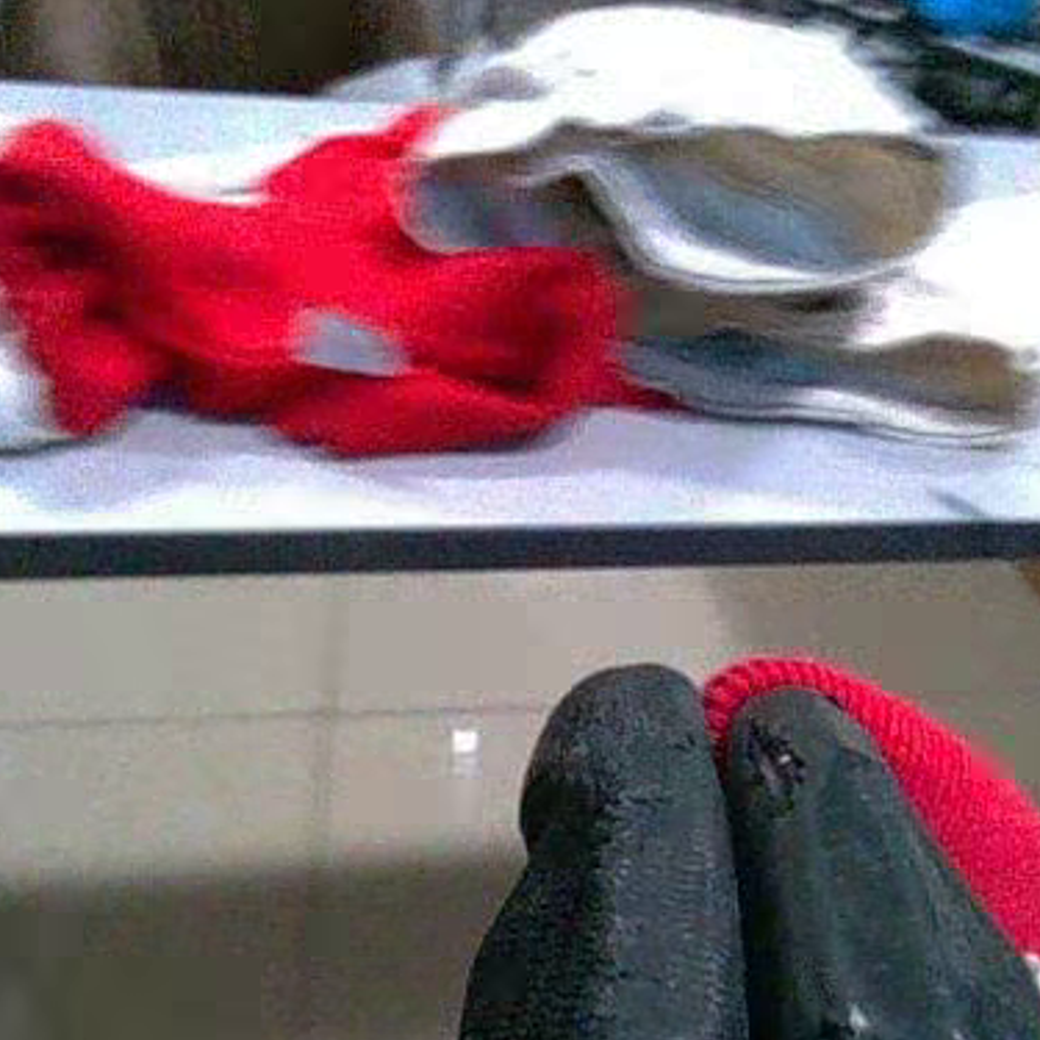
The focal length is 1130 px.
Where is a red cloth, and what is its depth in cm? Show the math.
Pixel: (137, 287)
Edge pixels: (2, 294), (607, 276)
Apparent span = sqrt((607 - 2)^2 + (294 - 276)^2) = 605 px
Physical span: about 18.2 cm
Distance from the camera = focal length * physical span / apparent span = 1130 * 18.2 / 605 = 34.0 cm
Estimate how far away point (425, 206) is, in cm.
36.3
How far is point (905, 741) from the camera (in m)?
0.11
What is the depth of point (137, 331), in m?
0.35
